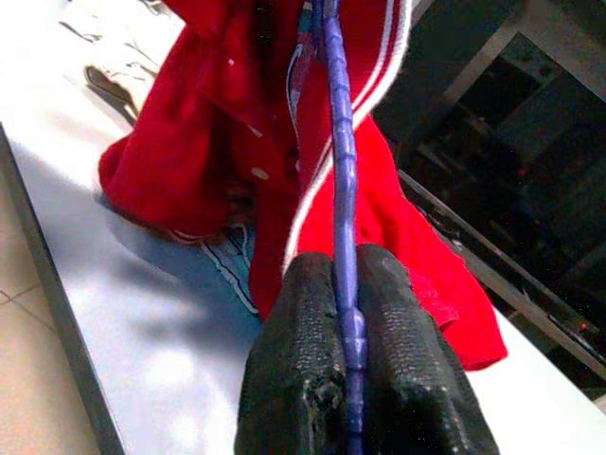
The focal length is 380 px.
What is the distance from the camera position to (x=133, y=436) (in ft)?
0.489

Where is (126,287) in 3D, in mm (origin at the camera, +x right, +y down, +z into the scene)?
(-97, 35, 206)

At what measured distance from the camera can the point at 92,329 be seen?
175mm

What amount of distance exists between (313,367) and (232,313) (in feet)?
0.629

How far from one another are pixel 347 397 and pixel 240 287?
0.664ft

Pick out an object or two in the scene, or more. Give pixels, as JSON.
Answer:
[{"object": "thin blue hanger", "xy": [338, 161]}]

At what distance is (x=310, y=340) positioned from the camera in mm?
61

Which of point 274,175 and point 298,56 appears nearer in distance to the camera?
point 298,56

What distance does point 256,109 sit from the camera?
0.600ft

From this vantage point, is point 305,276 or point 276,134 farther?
point 276,134

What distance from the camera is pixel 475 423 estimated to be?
0.175ft

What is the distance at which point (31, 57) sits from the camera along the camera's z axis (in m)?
0.319

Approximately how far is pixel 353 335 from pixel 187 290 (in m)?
0.184

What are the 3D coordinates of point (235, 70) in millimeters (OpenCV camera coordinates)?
(-32, -69, 172)

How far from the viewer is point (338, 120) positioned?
0.093 m

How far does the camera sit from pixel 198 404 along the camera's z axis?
0.177 meters

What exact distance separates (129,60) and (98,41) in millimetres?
55

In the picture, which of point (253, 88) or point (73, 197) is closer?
point (253, 88)
